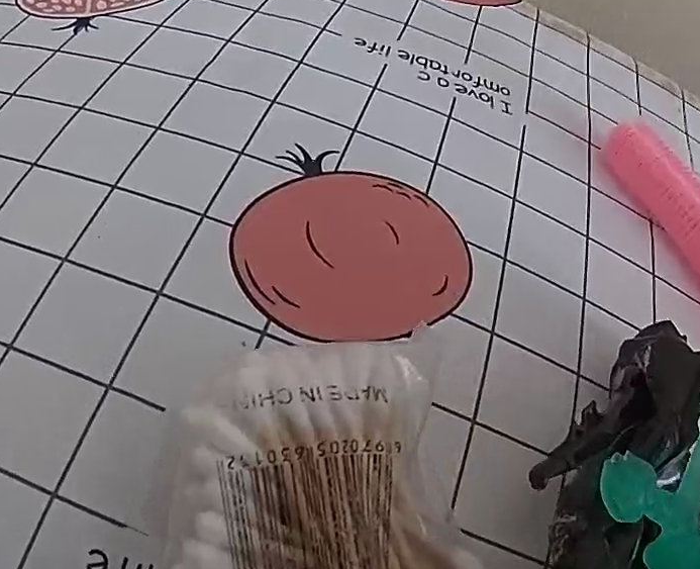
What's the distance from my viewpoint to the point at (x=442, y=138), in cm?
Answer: 21.9 cm
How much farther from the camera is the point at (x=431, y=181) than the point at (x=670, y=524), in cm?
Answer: 9.3 cm
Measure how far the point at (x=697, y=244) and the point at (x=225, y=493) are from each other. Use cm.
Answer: 19.5 cm
